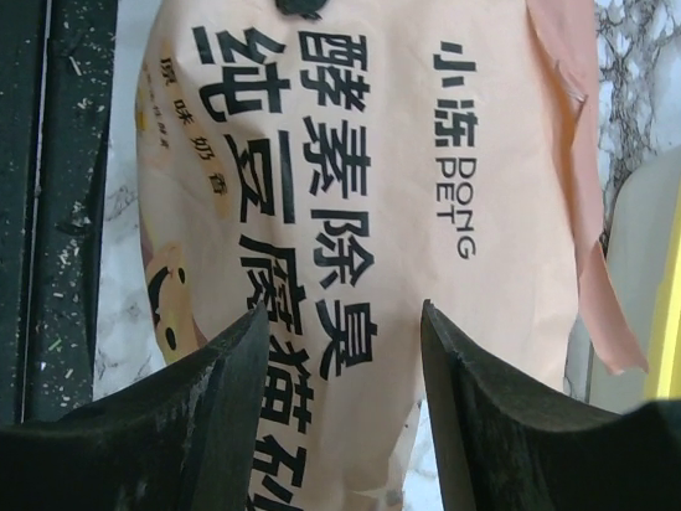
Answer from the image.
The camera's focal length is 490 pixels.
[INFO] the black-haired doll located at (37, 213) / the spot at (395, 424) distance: Not in frame
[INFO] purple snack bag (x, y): Can't see any purple snack bag
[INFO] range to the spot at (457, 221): 6 in
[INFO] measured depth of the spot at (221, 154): 6 in
